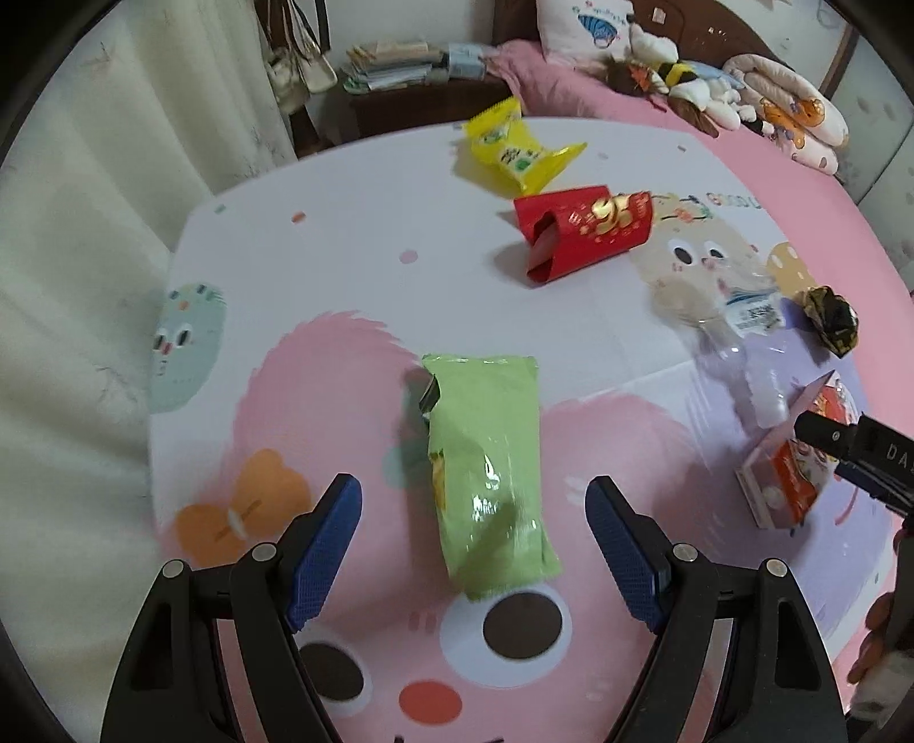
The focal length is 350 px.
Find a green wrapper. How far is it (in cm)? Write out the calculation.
Pixel: (480, 406)
Opposite edges: (433, 479), (539, 467)
Apparent size = √((539 − 433)² + (479 − 467)²) = 107 px
True size ≈ 4.7 cm
Depth = focal length × true size / apparent size = 350 × 4.7 / 107 = 15.4 cm
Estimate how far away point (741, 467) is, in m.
0.163
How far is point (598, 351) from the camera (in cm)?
19.6
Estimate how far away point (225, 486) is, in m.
0.176
